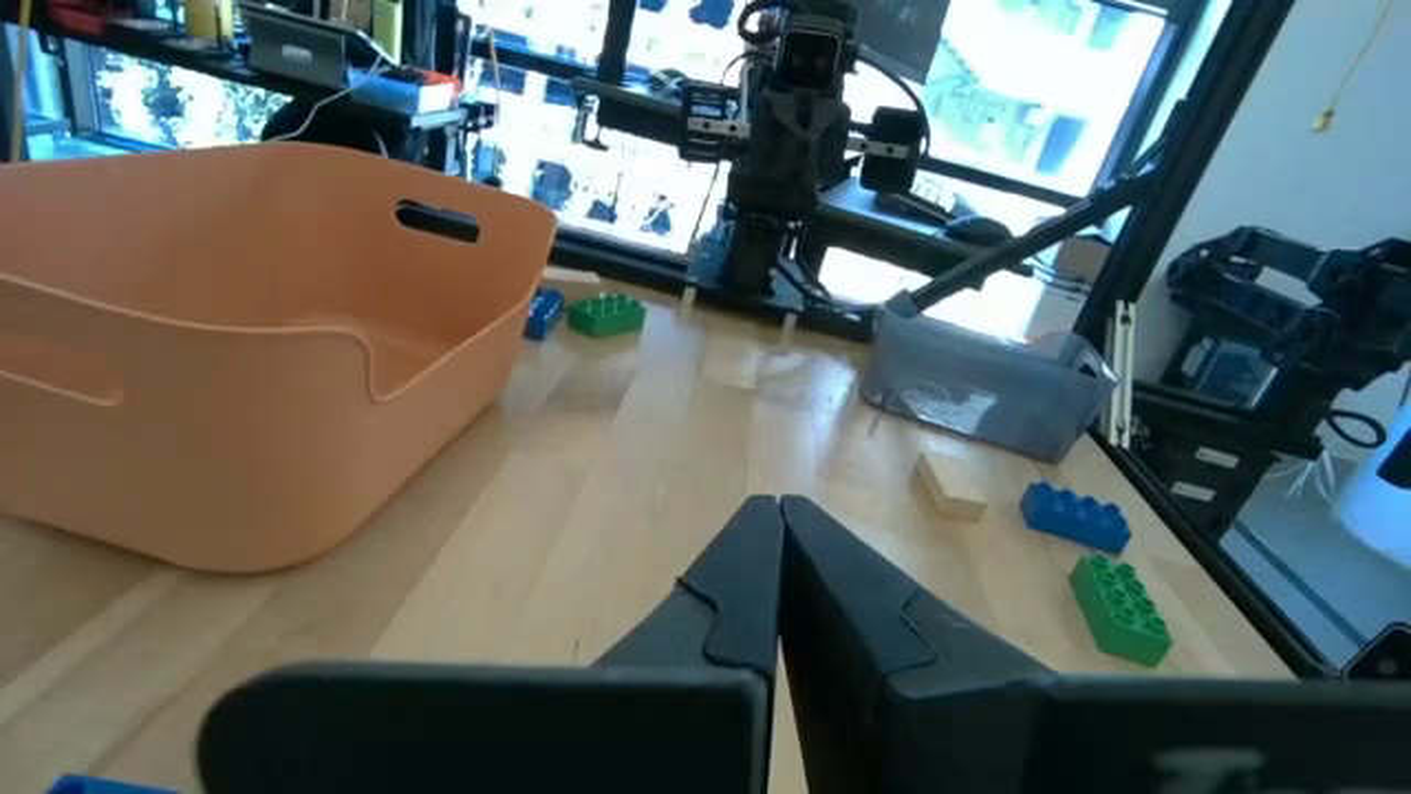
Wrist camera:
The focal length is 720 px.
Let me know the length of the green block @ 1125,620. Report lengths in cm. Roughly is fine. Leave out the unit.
7

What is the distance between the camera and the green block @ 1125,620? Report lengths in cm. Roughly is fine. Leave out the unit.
38

